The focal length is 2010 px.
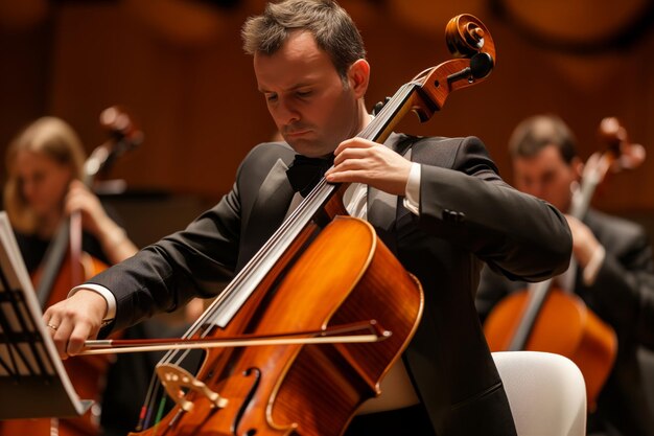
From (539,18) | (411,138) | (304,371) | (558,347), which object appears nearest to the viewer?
(304,371)

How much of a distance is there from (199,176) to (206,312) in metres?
5.43

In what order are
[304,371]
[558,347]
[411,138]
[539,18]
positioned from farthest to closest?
[539,18] > [558,347] > [411,138] > [304,371]

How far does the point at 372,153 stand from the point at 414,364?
1.01 feet

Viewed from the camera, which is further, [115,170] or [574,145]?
[115,170]

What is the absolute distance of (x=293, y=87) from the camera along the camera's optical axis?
2.89 m

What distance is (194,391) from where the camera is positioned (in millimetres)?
2424

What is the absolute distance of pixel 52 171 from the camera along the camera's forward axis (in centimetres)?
646

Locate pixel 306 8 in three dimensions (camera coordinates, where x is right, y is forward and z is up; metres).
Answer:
(-0.03, 3.02, 0.31)

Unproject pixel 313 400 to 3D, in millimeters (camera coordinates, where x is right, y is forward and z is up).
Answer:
(-16, 2396, -218)

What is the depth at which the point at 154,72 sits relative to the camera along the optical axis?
816 cm

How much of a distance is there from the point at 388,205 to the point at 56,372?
2.18 feet

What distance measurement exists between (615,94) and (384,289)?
4998 millimetres

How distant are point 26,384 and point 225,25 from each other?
18.8 ft

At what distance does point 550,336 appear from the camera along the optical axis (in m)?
5.44

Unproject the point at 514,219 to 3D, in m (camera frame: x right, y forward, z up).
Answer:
(0.24, 2.60, 0.00)

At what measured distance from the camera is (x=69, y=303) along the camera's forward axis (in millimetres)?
2746

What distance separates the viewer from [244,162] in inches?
131

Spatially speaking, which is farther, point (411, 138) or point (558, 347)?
point (558, 347)

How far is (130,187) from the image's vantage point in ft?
25.6

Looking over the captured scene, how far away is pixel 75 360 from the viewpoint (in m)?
5.58

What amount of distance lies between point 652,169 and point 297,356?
4.84 metres
